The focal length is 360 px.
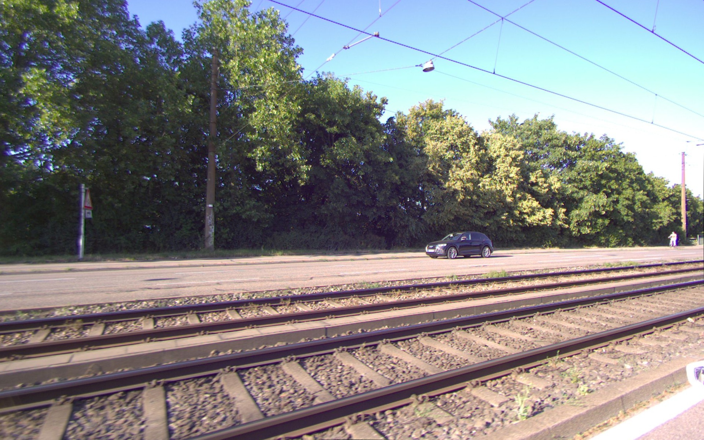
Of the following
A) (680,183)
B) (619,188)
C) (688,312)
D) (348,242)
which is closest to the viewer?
(688,312)

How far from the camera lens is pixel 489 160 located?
110 ft

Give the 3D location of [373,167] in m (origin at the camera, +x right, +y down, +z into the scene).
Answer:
(1.27, -3.65, 24.76)

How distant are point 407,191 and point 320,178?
6840mm

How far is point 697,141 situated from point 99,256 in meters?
44.2

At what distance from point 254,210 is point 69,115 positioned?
9903 millimetres

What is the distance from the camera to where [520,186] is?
34.6 metres

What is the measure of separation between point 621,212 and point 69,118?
4727cm

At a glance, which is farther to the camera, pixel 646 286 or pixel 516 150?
pixel 516 150

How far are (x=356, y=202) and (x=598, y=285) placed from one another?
17985mm

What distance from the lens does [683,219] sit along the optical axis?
54158 mm

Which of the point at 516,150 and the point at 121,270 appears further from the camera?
the point at 516,150

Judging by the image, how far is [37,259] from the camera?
16406 millimetres

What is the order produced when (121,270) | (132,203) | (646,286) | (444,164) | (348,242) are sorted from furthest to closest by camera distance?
(444,164)
(348,242)
(132,203)
(121,270)
(646,286)

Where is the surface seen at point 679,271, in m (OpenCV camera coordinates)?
(10.47, 1.52, 11.64)

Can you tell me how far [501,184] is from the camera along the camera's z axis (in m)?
32.0

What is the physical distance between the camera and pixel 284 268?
1427 centimetres

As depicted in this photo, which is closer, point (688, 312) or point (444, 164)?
point (688, 312)

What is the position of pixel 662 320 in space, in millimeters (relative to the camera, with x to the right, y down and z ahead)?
(4944, 1516, 5807)

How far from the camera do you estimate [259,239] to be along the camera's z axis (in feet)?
78.1

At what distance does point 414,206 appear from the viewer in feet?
98.5

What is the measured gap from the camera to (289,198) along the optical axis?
26.9 metres

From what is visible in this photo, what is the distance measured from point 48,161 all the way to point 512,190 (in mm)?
32916
